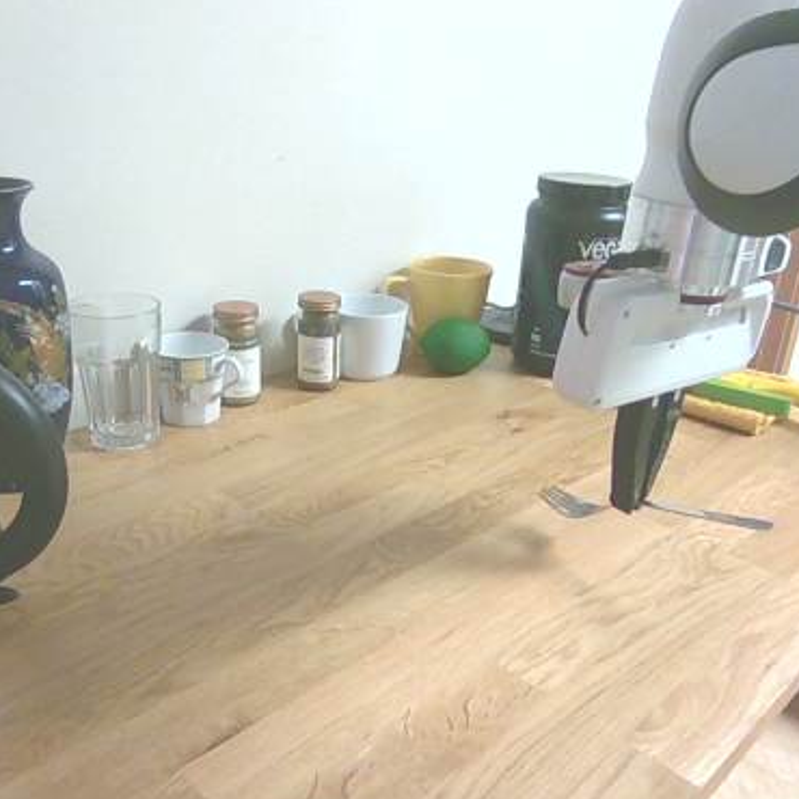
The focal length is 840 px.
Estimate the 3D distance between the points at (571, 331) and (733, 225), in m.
0.12
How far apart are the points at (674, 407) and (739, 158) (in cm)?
24.2
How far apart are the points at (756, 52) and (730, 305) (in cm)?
23.7
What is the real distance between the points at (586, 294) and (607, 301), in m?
0.01
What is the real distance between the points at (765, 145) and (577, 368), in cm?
17.6
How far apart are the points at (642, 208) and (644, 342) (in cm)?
8.5
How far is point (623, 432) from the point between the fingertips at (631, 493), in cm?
5.4
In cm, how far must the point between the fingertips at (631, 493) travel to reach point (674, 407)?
7.4
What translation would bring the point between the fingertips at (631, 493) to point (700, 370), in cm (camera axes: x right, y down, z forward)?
3.7, -9.0, -4.0
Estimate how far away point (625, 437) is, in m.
0.61
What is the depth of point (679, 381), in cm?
59.8
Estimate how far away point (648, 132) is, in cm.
53.2
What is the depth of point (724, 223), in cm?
43.1
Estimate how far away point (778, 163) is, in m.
0.39
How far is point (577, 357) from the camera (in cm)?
52.7
